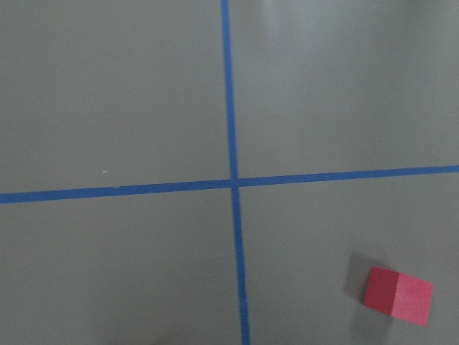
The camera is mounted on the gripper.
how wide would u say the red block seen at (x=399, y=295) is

4.3 centimeters

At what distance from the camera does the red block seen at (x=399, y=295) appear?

33.9 centimeters

